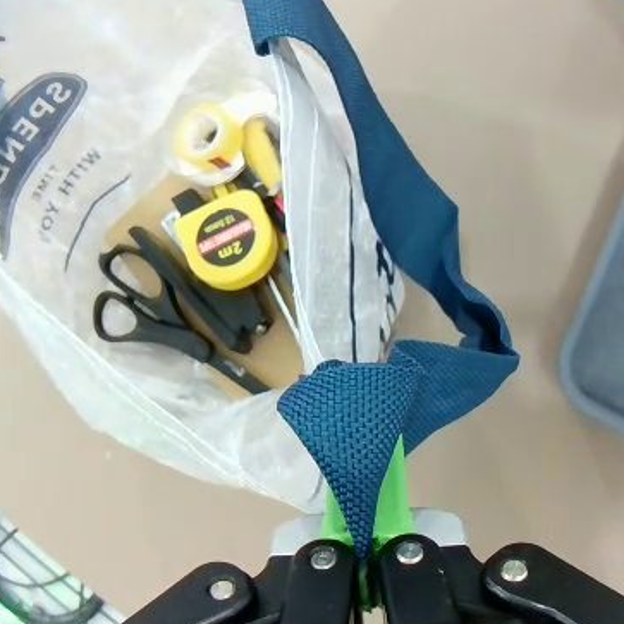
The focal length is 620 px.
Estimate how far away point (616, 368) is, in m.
0.373
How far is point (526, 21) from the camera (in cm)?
42.3
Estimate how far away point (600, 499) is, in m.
0.373
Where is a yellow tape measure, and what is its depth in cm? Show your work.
Position in the image: (229, 238)
Endpoints: (225, 193), (228, 290)
Size in pixels = √((228 - 225)² + (290 - 193)²) = 97 px
Physical size ≈ 6.2 cm
Distance from the camera = focal length × physical size / size in pixels = 620 × 6.2 / 97 = 39.6 cm
